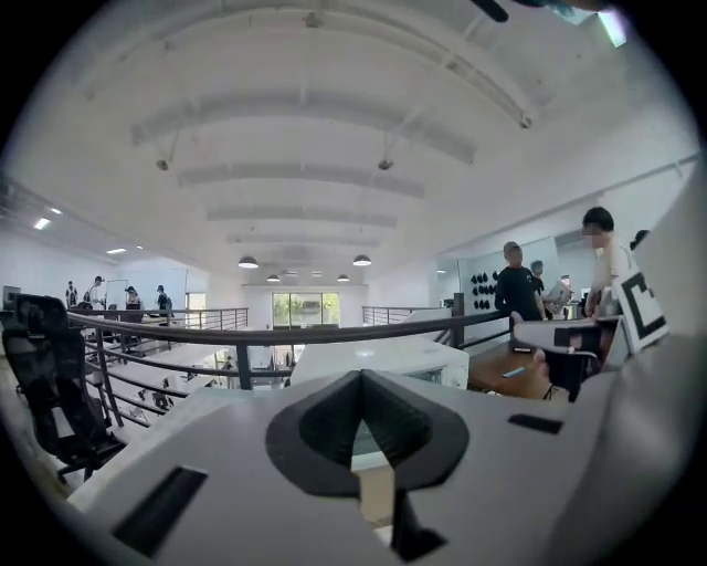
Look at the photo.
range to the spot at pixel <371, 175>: 3.1m.
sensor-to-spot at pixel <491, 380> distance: 0.6m.
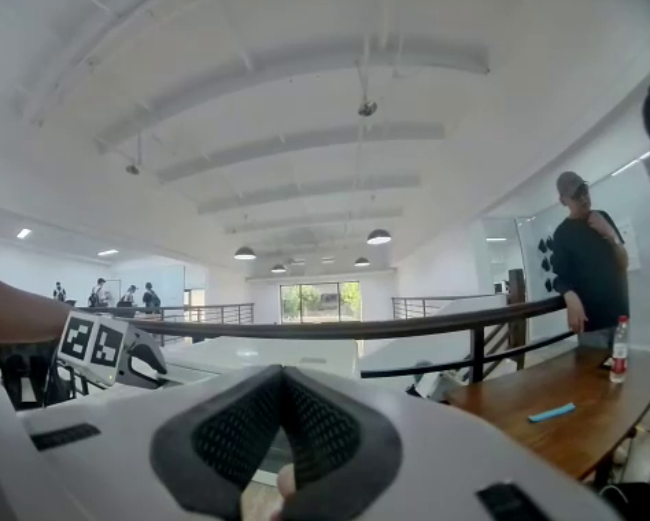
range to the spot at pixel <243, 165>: 3.6m.
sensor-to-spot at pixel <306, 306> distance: 6.7m.
